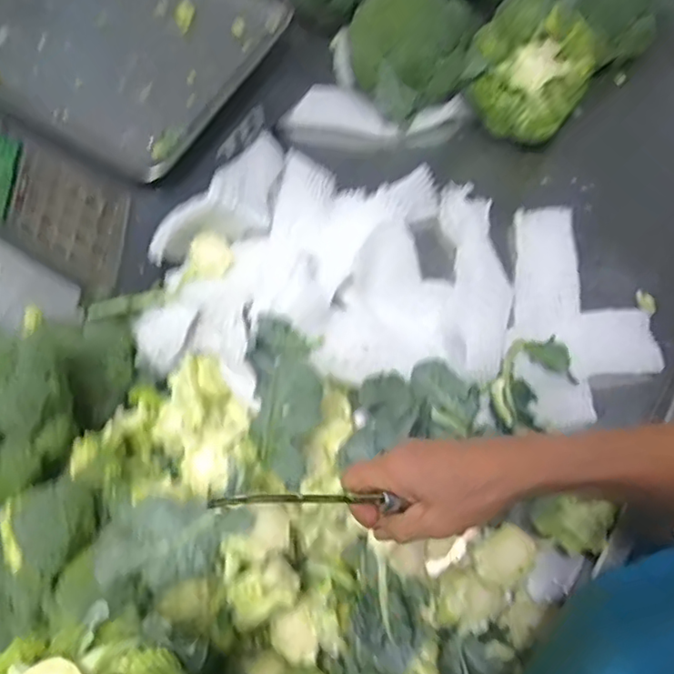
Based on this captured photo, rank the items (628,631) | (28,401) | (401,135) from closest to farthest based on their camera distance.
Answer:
(628,631)
(28,401)
(401,135)

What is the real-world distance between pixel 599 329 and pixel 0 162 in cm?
62.5

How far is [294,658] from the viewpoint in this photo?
44.6cm

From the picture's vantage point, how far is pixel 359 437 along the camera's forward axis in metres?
0.52

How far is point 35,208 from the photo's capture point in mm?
642

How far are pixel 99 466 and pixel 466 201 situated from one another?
17.29 inches

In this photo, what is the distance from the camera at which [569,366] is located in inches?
22.89

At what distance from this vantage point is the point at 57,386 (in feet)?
1.55

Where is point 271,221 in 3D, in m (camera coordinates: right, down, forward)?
(-0.063, -0.111, 0.618)

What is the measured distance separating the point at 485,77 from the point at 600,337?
0.29 m

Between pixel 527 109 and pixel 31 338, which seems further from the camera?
pixel 527 109

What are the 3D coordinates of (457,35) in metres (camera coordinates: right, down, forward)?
(0.124, -0.301, 0.642)

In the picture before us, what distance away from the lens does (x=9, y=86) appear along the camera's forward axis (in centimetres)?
62.7

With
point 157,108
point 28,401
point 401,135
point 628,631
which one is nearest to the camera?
point 628,631

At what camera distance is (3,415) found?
42.9 cm

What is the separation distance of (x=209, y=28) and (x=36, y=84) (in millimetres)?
176

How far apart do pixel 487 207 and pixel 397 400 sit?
0.799 feet

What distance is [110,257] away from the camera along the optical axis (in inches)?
24.44

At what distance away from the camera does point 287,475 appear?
47.2cm

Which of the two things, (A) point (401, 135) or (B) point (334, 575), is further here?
(A) point (401, 135)

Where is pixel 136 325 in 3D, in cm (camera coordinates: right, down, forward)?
(-20.2, -0.8, 63.3)

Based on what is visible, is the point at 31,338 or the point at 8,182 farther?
the point at 8,182

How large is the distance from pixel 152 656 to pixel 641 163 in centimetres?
79.4
